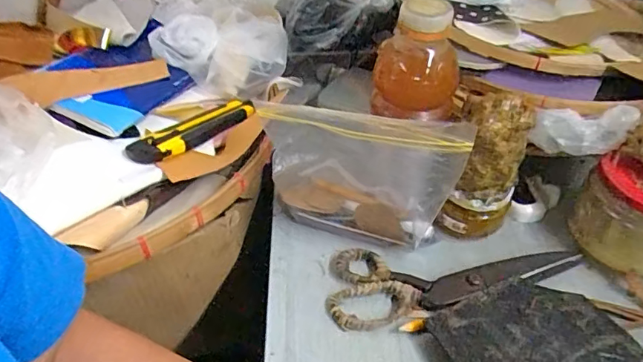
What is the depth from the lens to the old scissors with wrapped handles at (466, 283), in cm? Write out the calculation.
Edges: (329, 259), (581, 262)
Physical size parallel to the image plane ~ 22.0 cm
Apparent size = sqrt((581 - 329)**2 + (262 - 259)**2) = 252 px
Focal length ~ 500 px
Depth = focal length * physical size / apparent size = 500 * 22.0 / 252 = 43.7 cm
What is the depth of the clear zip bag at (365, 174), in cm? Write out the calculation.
Edges: (254, 105), (476, 128)
Physical size parallel to the image plane ~ 19.7 cm
Apparent size = sqrt((476 - 254)**2 + (128 - 105)**2) = 223 px
Depth = focal length * physical size / apparent size = 500 * 19.7 / 223 = 44.2 cm
